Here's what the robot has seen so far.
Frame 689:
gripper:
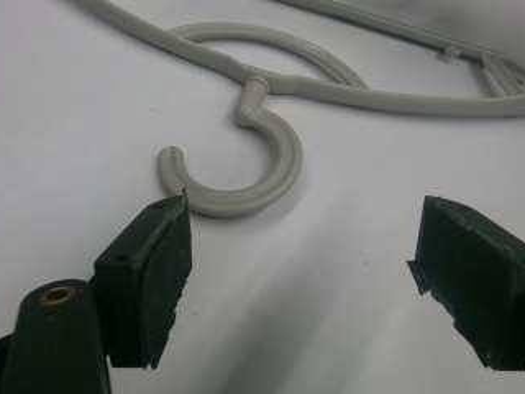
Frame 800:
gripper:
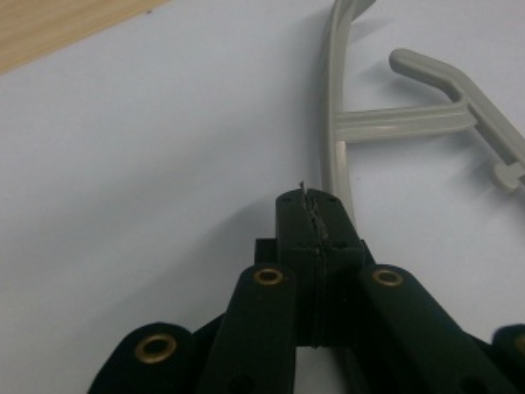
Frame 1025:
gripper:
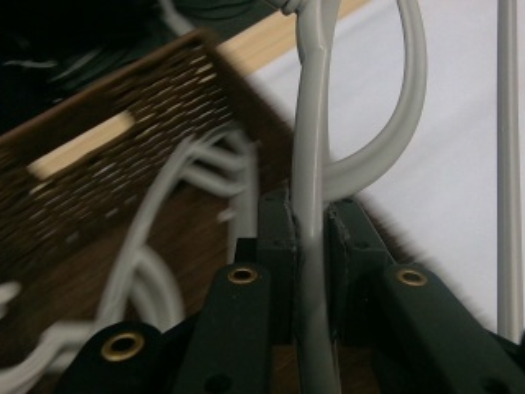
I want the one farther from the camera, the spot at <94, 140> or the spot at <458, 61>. The spot at <458, 61>
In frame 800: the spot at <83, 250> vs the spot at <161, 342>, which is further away The spot at <83, 250>
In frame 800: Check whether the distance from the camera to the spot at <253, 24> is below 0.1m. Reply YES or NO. NO
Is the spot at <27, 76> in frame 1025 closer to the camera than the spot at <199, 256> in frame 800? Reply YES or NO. NO
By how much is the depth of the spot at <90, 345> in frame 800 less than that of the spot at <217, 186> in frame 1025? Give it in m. 0.215m
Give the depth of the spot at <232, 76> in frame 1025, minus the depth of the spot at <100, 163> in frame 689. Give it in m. 0.103m
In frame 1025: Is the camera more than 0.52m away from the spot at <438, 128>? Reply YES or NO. NO
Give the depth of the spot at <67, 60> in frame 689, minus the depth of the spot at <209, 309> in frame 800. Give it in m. 0.084m
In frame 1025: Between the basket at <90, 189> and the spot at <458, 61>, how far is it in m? 0.396m
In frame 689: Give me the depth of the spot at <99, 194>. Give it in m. 0.156m
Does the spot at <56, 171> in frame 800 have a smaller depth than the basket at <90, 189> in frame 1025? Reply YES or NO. YES
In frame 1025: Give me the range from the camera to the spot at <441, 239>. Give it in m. 0.290m
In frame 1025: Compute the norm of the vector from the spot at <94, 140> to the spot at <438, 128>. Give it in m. 0.318m
